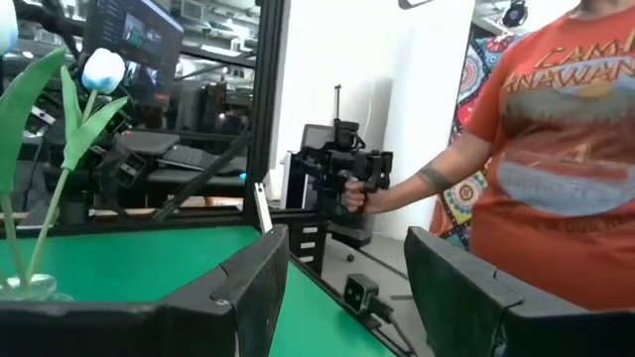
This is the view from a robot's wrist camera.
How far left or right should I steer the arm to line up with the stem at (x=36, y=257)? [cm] 25.7 left
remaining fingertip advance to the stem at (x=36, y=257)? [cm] 13.9
